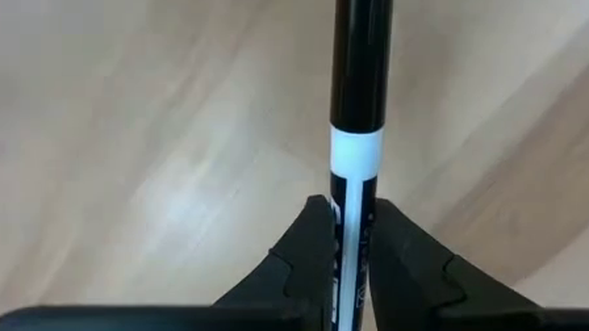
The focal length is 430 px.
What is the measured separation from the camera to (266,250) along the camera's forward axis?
140 millimetres

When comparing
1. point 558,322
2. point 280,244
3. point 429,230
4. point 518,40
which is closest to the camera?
point 558,322

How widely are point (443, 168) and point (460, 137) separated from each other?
1.1 cm

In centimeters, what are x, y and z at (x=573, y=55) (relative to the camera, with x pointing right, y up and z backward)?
(7.0, 2.7, -10.1)

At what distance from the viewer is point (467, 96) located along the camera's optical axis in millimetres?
109

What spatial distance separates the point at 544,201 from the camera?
12.5 cm

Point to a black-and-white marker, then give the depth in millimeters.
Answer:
[356,105], 79 millimeters

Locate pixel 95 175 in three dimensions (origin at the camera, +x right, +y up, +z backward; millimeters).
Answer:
(-58, -3, -128)

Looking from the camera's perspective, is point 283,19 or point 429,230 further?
point 429,230

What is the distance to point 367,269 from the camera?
94mm

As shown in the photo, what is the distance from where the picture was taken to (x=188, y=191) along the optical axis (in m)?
0.13

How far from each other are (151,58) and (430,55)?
7.0 cm

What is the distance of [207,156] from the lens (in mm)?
122

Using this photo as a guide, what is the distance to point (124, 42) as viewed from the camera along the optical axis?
0.11m

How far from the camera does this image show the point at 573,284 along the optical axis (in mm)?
142

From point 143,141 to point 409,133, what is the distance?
0.07 metres

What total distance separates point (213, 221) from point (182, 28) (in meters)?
0.06

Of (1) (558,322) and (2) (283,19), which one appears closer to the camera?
(1) (558,322)
